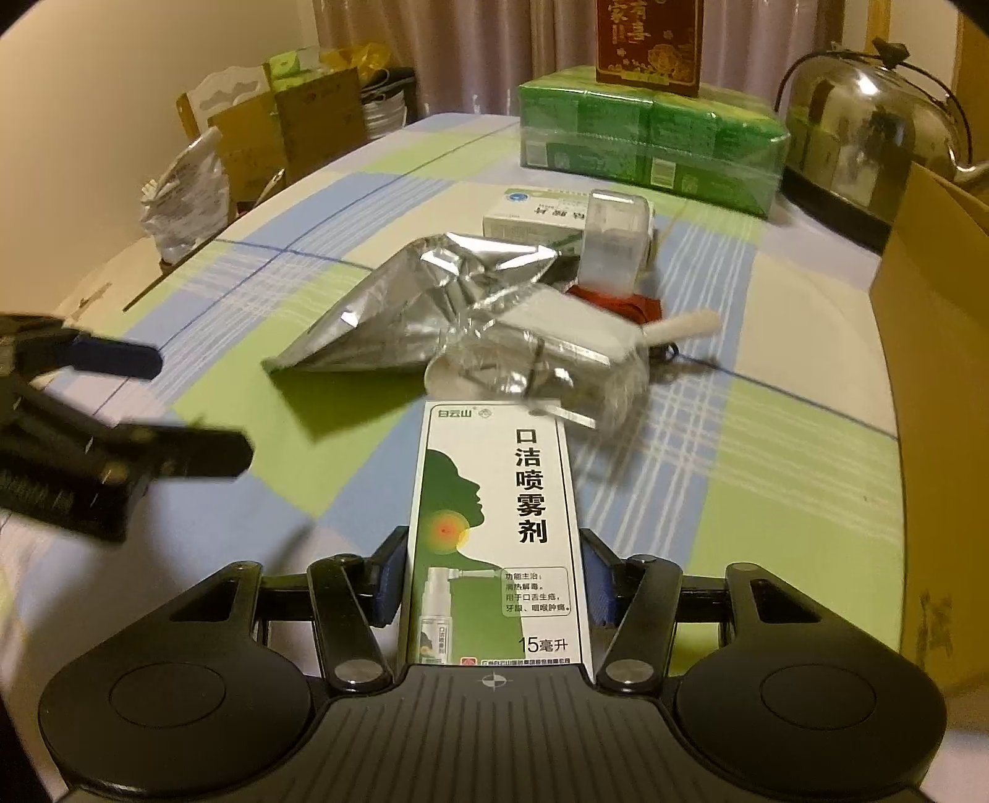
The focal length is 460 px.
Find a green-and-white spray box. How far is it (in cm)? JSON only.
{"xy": [496, 524], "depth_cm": 12.9}
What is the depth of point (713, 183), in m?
0.351
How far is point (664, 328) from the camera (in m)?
0.213
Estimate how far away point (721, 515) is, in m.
0.177
